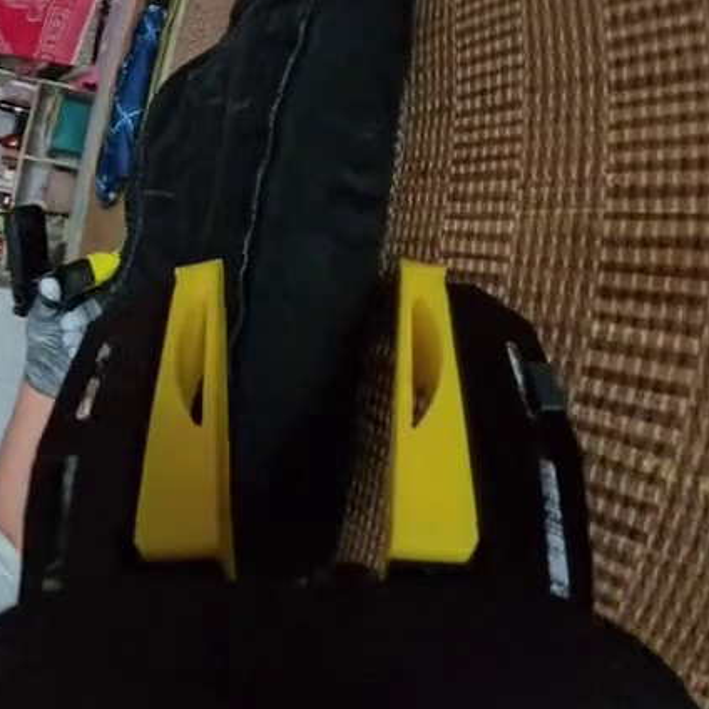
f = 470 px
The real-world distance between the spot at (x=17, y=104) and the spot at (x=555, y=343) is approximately 3.47 m.
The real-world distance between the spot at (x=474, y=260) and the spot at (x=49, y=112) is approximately 3.41 m.
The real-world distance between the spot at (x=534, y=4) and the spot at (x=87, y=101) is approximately 3.33 m.
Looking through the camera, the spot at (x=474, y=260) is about 0.20 m away.
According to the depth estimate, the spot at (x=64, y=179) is 2.66 m from the camera.
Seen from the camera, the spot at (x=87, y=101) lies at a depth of 2.52 m.
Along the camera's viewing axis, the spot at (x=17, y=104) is 2.30 m out.
